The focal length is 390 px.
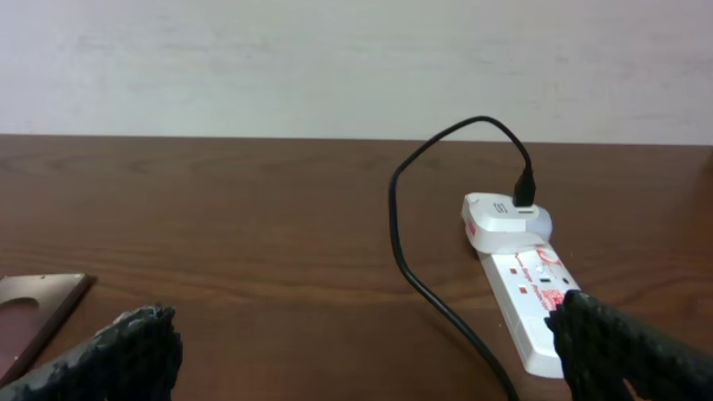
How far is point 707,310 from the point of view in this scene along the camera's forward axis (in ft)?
1.065

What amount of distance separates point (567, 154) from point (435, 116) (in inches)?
8.05

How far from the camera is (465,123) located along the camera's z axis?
0.582 meters

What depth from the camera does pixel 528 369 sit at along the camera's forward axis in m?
0.270

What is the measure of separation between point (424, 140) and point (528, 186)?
294 millimetres

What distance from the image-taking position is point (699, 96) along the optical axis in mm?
575

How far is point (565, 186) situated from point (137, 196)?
535 mm

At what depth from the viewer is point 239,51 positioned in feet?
1.809

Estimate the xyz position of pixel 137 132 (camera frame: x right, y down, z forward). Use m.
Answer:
(-0.357, -0.111, 0.618)

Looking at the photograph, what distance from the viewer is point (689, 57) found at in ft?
1.789

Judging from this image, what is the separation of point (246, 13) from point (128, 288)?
39.0cm

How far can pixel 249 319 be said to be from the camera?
0.306 metres

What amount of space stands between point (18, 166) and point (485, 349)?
62.6 centimetres

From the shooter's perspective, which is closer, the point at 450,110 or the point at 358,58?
the point at 358,58

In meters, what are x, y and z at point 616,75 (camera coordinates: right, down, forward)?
(0.380, -0.183, 0.560)

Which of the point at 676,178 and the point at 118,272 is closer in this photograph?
the point at 118,272

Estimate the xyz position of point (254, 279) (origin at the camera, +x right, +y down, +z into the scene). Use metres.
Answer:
(-0.091, 0.070, 0.344)

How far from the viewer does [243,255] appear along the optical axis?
1.217ft

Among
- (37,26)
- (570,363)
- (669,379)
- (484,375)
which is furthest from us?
(37,26)

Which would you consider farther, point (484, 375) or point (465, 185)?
point (465, 185)

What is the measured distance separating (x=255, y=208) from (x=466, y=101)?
355 millimetres

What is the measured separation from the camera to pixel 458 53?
1.797 feet

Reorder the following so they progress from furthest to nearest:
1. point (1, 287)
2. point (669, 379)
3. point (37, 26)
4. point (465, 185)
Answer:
point (37, 26), point (465, 185), point (1, 287), point (669, 379)
